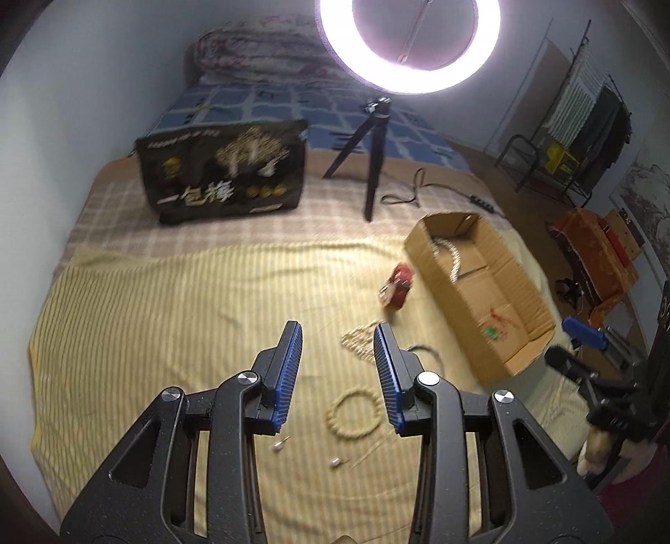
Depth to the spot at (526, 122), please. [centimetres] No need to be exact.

Its depth is about 158 centimetres.

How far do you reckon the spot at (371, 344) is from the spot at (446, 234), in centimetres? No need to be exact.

25 centimetres or so.

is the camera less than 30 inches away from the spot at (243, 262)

yes

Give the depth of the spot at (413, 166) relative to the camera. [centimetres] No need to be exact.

About 59 centimetres from the camera.

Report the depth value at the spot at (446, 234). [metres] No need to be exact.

I'd estimate 0.43 metres.

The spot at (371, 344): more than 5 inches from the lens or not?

yes

